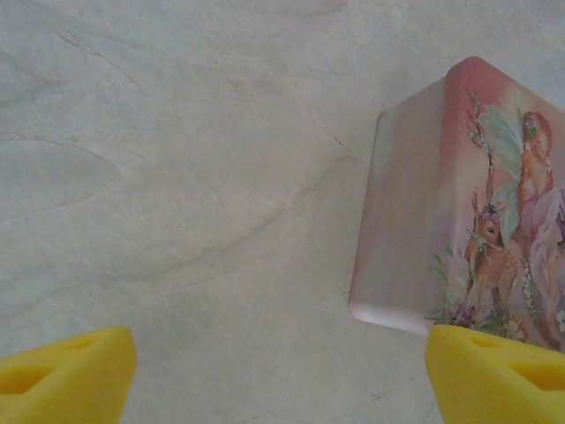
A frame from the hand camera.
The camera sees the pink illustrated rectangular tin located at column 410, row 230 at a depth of 0.213 m.
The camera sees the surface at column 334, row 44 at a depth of 0.283 m.
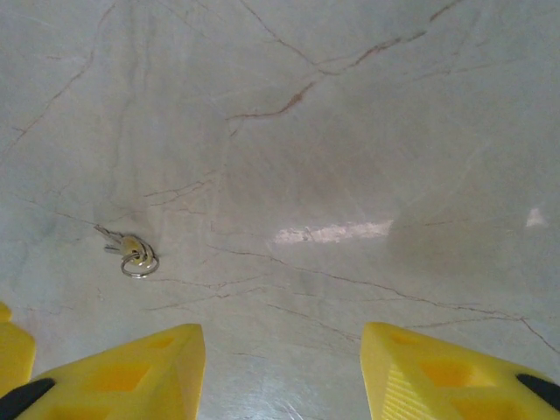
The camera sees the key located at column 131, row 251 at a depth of 0.156 m.
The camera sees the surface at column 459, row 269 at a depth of 0.097 m.
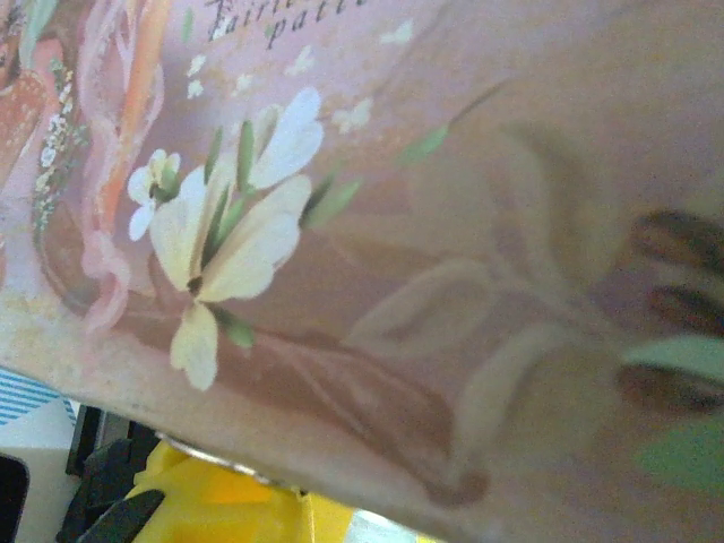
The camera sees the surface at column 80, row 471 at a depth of 0.153 m.
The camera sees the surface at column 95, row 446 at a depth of 0.156 m.
